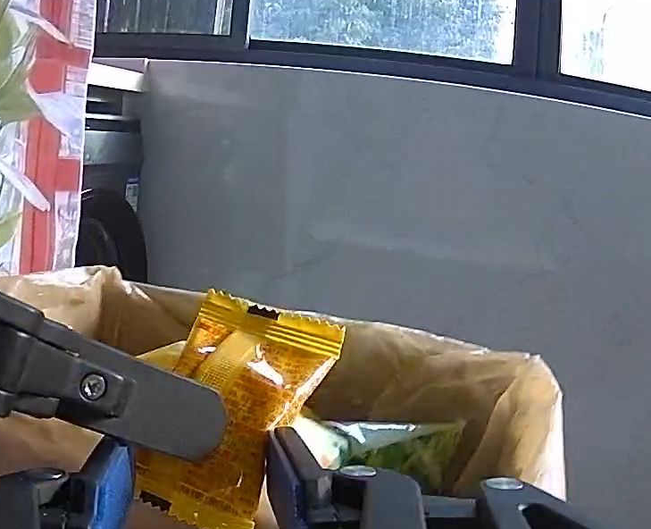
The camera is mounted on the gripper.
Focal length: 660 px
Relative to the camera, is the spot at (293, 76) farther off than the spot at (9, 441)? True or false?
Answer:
True
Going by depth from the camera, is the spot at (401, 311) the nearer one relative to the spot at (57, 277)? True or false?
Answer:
False
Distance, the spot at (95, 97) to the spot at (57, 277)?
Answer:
That's roughly 1.09 metres.
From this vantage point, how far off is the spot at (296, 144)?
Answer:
1.47 metres, roughly.
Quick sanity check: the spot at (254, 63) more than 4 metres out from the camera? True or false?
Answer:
False
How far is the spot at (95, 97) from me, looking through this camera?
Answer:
That's 1.36 metres.
